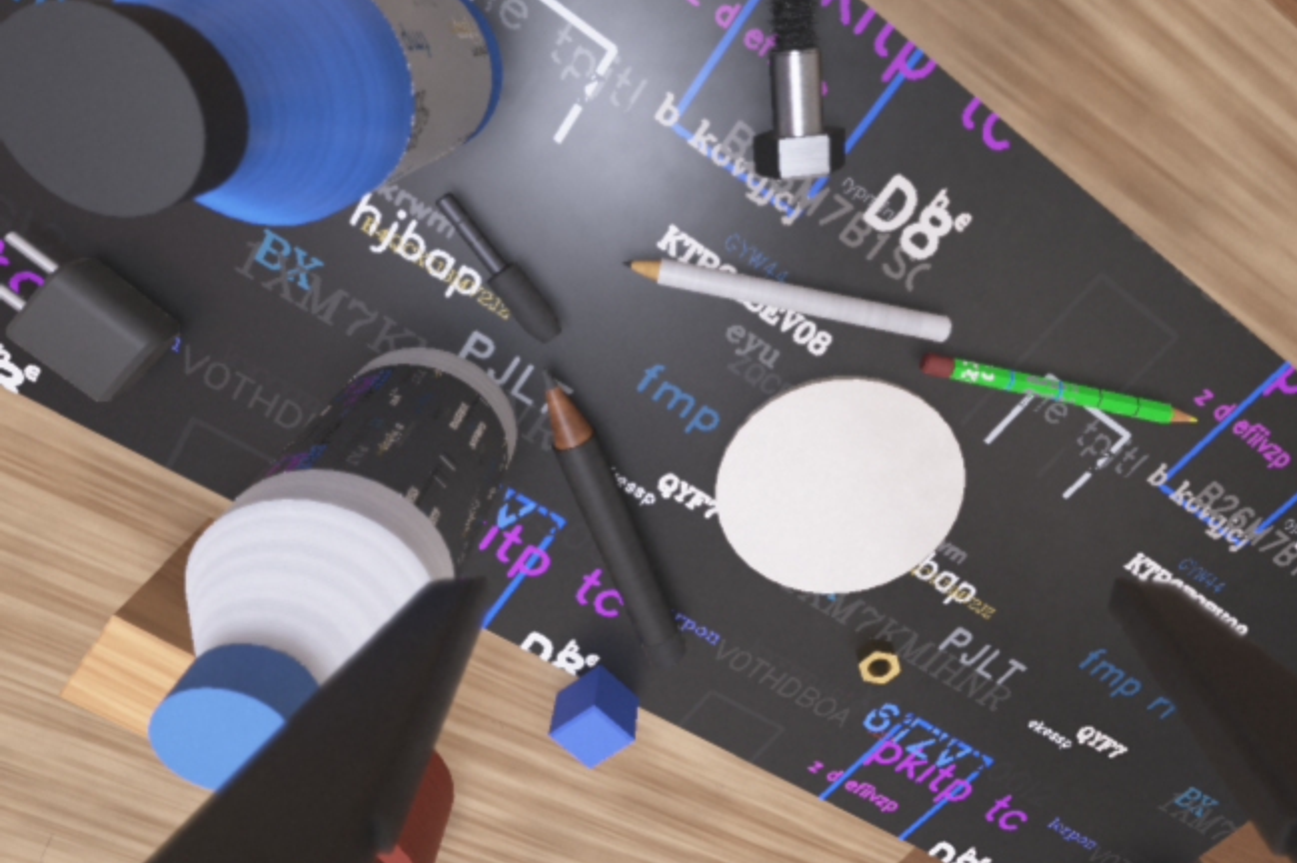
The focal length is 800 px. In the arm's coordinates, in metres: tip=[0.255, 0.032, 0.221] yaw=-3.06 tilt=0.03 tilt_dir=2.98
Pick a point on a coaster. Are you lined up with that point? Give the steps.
Coaster: pixel (840, 484)
Where the gripper would land: (733, 229)
Error right in the picture ≈ 0.042 m
Error up in the picture ≈ -0.099 m
Picture right, in the arm's axes = (cos(yaw), sin(yaw)) = (cos(-3.06), sin(-3.06)) = (-0.997, -0.082)
Picture up, in the arm's axes = (-sin(yaw), cos(yaw)) = (0.082, -0.997)
Move = error right × picture right + error up × picture up = 0.042 × (-0.997, -0.082) + (-0.099) × (0.082, -0.997) = (-0.050, 0.095) m
New position = tip + move = (0.255, 0.032) + (-0.050, 0.095) = (0.205, 0.127) m
Distance to move = √((-0.050)² + 0.095²) = 0.107 m
Lined up (within 0.02 m)? 0.107 ≥ 0.02, so no
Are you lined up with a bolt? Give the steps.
Bolt: pixel (796, 66)
Where the gripper would land: (733, 229)
Error right in the picture ≈ 0.017 m
Error up in the picture ≈ 0.053 m
Picture right, in the arm's axes = (cos(yaw), sin(yaw)) = (cos(-3.06), sin(-3.06)) = (-0.997, -0.082)
Picture up, in the arm's axes = (-sin(yaw), cos(yaw)) = (0.082, -0.997)
Move = error right × picture right + error up × picture up = 0.017 × (-0.997, -0.082) + 0.053 × (0.082, -0.997) = (-0.013, -0.054) m
New position = tip + move = (0.255, 0.032) + (-0.013, -0.054) = (0.242, -0.022) m
Distance to move = √((-0.013)² + (-0.054)²) = 0.056 m
Lined up (within 0.02 m)? 0.056 ≥ 0.02, so no
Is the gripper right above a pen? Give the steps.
Pen: pixel (794, 298)
Where the gripper would land: (733, 229)
Error right in the picture ≈ 0.020 m
Error up in the picture ≈ -0.022 m
Picture right, in the arm's axes = (cos(yaw), sin(yaw)) = (cos(-3.06), sin(-3.06)) = (-0.997, -0.082)
Picture up, in the arm's axes = (-sin(yaw), cos(yaw)) = (0.082, -0.997)
Move = error right × picture right + error up × picture up = 0.020 × (-0.997, -0.082) + (-0.022) × (0.082, -0.997) = (-0.022, 0.020) m
New position = tip + move = (0.255, 0.032) + (-0.022, 0.020) = (0.233, 0.052) m
Distance to move = √((-0.022)² + 0.020²) = 0.030 m
Lined up (within 0.02 m)? 0.030 ≥ 0.02, so no
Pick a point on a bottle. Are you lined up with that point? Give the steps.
Bottle: pixel (244, 82)
Where the gripper would land: (733, 229)
Error right in the picture ≈ -0.086 m
Error up in the picture ≈ 0.055 m
Picture right, in the arm's axes = (cos(yaw), sin(yaw)) = (cos(-3.06), sin(-3.06)) = (-0.997, -0.082)
Picture up, in the arm's axes = (-sin(yaw), cos(yaw)) = (0.082, -0.997)
Move = error right × picture right + error up × picture up = -0.086 × (-0.997, -0.082) + 0.055 × (0.082, -0.997) = (0.090, -0.048) m
New position = tip + move = (0.255, 0.032) + (0.090, -0.048) = (0.345, -0.016) m
Distance to move = √(0.090² + (-0.048)²) = 0.102 m
Lined up (within 0.02 m)? 0.102 ≥ 0.02, so no
